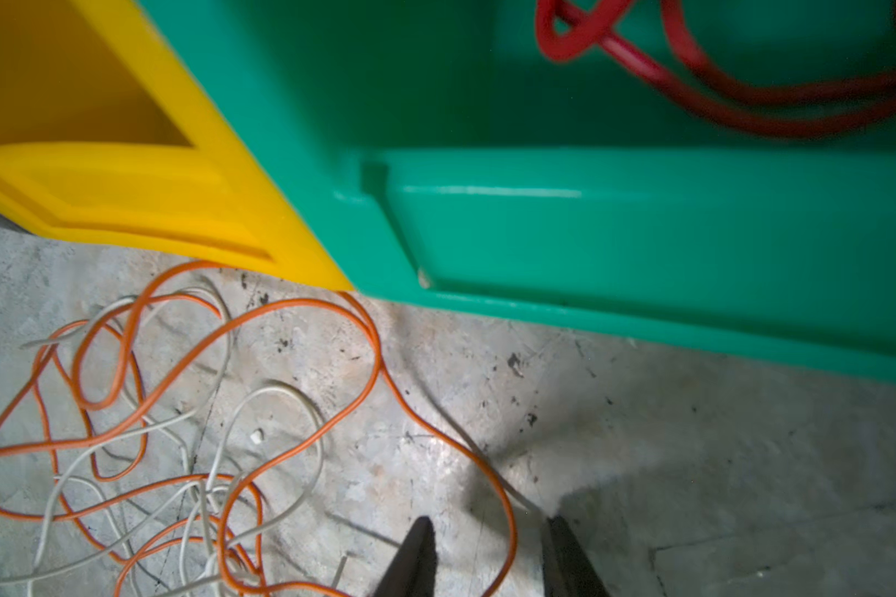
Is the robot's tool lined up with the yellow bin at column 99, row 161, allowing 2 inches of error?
No.
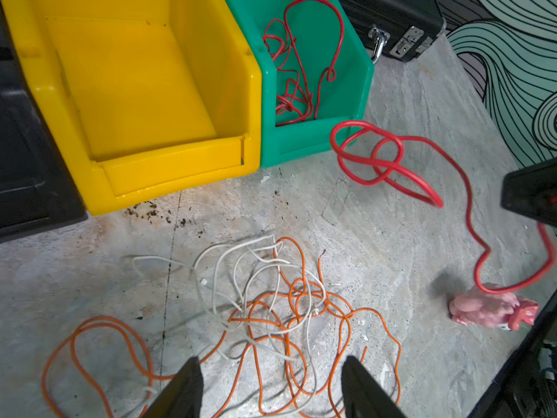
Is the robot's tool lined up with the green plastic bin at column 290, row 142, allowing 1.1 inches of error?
No.
